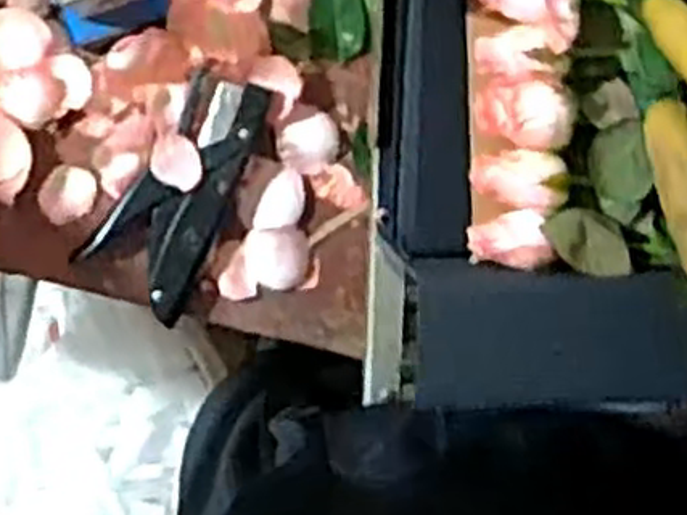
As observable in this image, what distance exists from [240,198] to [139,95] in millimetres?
87

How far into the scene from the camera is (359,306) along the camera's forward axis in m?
0.690

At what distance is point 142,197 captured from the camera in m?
0.665

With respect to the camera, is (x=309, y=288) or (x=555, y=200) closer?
(x=555, y=200)

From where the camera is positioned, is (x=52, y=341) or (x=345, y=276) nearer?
(x=345, y=276)

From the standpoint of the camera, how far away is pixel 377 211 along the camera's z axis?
664 millimetres

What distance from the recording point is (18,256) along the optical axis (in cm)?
67.7

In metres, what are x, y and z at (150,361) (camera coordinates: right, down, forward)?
(-0.221, 0.119, 1.244)

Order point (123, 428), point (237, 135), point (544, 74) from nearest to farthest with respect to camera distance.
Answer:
point (544, 74)
point (237, 135)
point (123, 428)

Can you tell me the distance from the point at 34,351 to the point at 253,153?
2.274ft

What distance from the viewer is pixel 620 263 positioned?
1.744ft

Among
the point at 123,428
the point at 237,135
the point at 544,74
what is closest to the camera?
the point at 544,74

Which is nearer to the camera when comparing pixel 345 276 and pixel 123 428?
pixel 345 276

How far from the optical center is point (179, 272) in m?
0.662

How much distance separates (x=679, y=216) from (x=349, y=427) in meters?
0.224

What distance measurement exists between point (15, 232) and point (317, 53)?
21.6 cm

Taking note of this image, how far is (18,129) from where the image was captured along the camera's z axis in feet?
2.151

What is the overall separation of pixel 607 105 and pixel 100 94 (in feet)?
0.981

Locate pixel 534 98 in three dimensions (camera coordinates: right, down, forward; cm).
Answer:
(9.1, -7.6, 51.4)

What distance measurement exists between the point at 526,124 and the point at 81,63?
11.43 inches

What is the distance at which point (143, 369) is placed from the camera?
49.07 inches

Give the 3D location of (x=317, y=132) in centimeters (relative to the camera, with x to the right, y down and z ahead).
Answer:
(-1.6, -7.8, 67.6)

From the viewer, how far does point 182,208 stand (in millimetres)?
652
